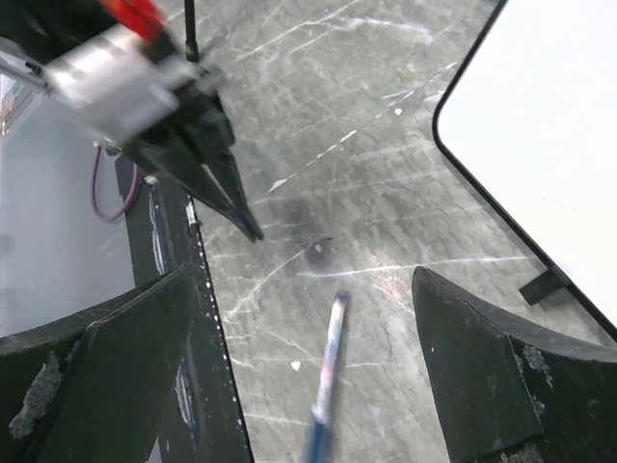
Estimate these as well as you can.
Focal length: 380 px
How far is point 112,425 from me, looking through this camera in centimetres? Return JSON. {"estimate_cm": 9.0}
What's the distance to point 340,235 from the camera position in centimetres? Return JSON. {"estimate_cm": 34.2}
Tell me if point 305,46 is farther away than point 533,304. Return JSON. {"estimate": true}
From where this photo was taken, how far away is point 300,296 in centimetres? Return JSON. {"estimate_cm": 35.0}
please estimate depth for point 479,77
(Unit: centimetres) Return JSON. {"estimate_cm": 25.4}
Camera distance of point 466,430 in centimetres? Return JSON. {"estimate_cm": 9.6}
